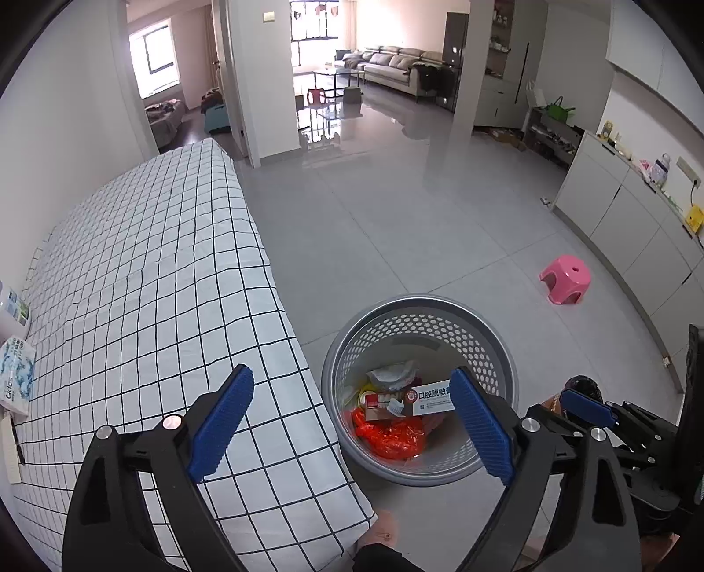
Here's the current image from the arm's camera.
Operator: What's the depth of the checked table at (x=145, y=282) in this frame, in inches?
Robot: I'd estimate 14.7 inches.
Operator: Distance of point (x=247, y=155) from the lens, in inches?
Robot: Estimated at 86.1 inches.
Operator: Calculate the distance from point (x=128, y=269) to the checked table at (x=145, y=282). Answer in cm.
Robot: Roughly 8.0 centimeters in a straight line.
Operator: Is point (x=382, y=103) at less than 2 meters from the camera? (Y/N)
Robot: N
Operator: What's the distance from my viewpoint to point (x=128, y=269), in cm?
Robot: Roughly 39.0 centimeters.
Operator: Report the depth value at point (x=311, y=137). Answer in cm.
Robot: Somewhere near 243.7 centimeters.
